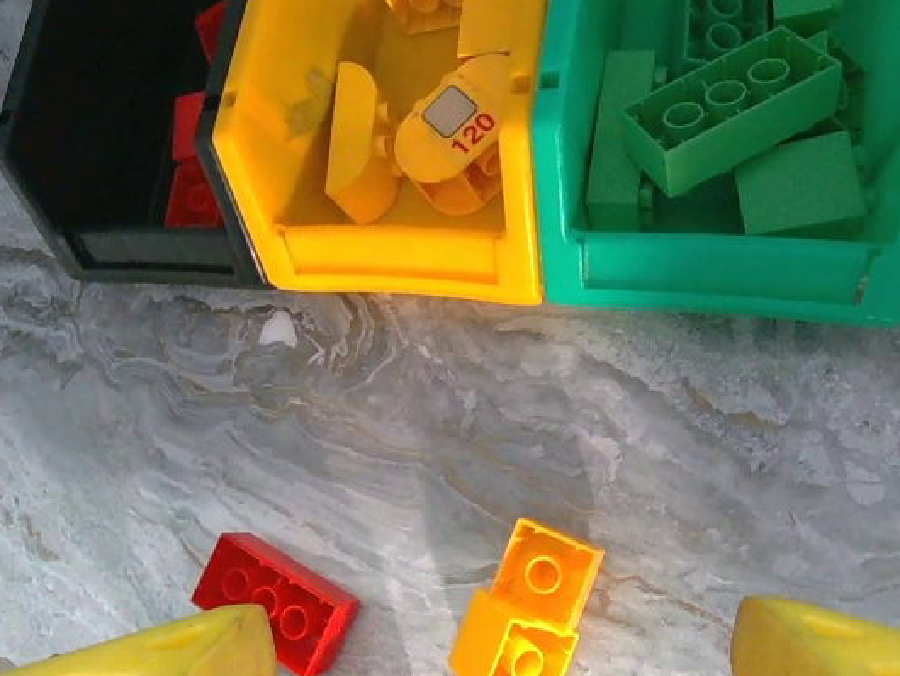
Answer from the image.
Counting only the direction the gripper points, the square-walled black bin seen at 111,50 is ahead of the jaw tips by twenty-nine centimetres.
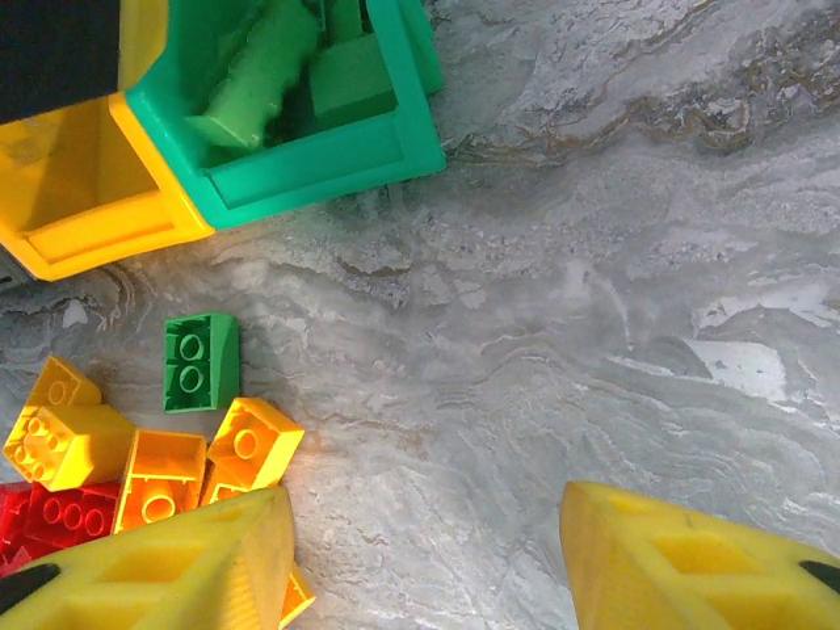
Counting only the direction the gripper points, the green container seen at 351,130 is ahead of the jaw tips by sixteen centimetres.
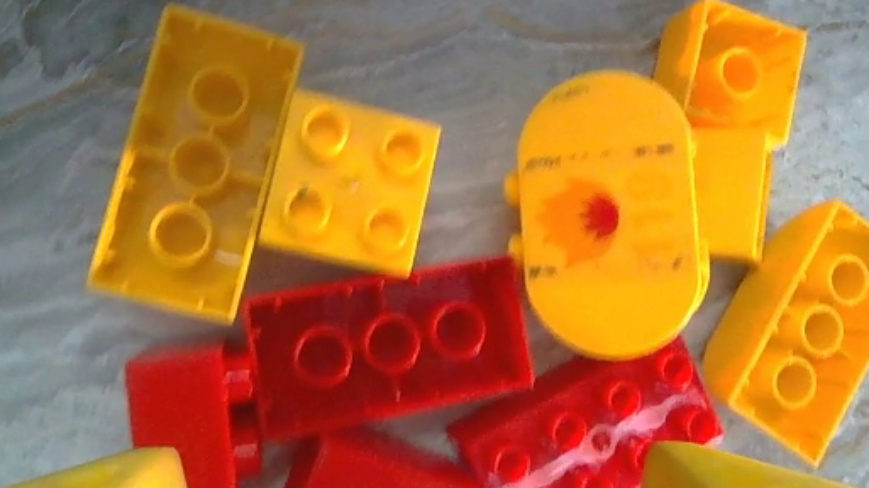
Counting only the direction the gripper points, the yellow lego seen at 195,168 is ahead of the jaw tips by seven centimetres.
